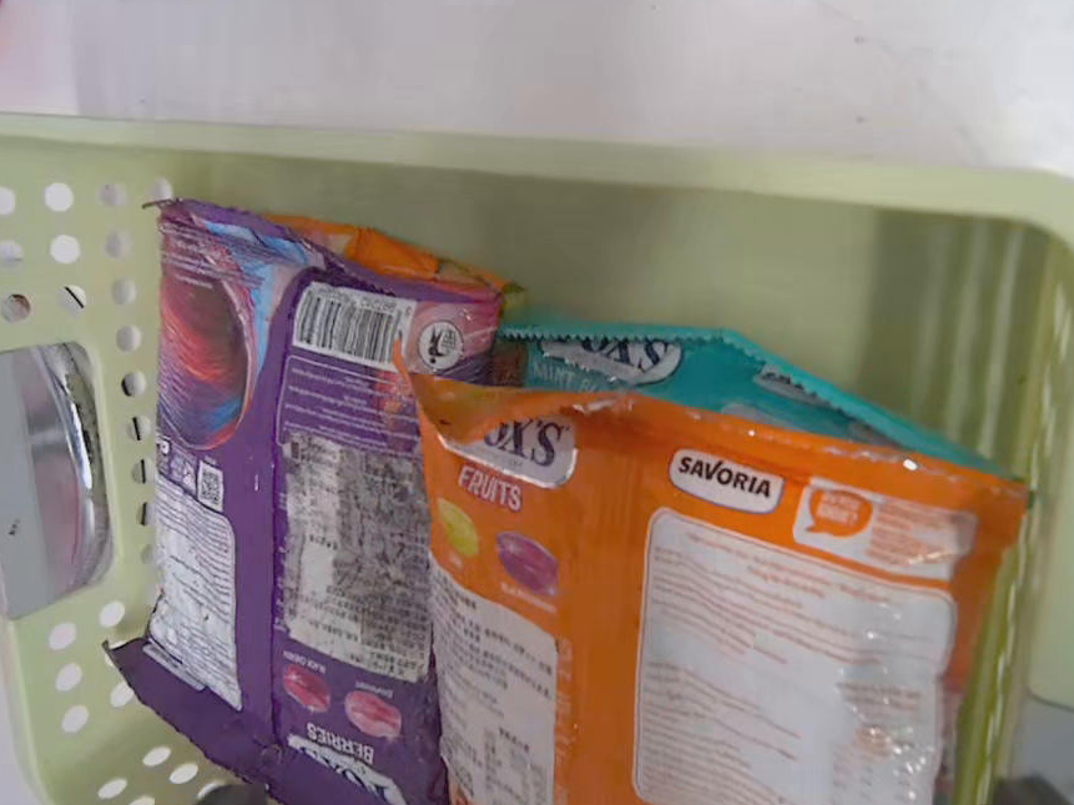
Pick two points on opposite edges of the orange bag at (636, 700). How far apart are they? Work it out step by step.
Real span ≈ 11.4 cm
Edge pixels: (435, 657), (946, 766)
Span in the image = sqrt((946 - 435)^2 + (766 - 657)^2) = 522 px
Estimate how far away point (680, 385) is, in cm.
17.6
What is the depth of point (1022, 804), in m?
0.079
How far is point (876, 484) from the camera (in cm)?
13.9
